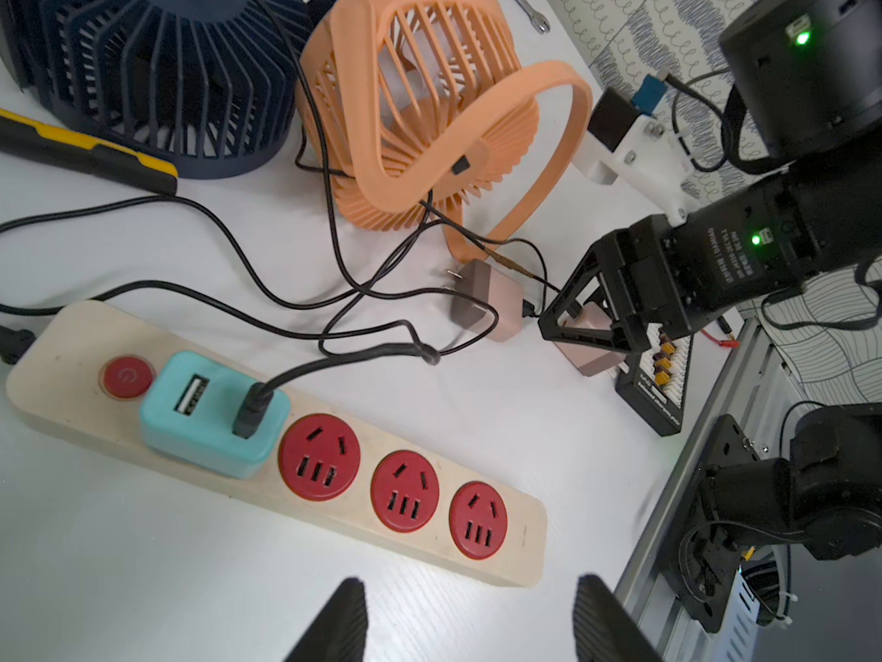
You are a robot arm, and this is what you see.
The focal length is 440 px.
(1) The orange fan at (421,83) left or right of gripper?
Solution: Left
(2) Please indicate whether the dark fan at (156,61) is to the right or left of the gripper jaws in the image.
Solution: Left
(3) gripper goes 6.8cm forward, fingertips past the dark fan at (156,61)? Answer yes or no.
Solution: No
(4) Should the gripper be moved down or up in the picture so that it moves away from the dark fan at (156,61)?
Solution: Down
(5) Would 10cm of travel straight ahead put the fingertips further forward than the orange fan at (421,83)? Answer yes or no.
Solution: No
